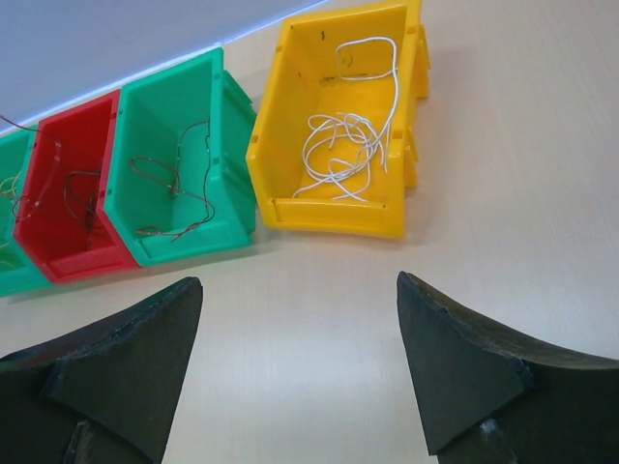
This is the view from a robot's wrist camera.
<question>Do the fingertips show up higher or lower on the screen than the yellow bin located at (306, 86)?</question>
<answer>lower</answer>
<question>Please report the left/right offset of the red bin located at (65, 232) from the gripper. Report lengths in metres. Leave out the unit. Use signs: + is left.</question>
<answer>0.265</answer>
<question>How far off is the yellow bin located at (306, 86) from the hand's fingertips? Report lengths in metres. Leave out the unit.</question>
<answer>0.262</answer>
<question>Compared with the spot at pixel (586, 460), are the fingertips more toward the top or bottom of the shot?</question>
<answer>top</answer>
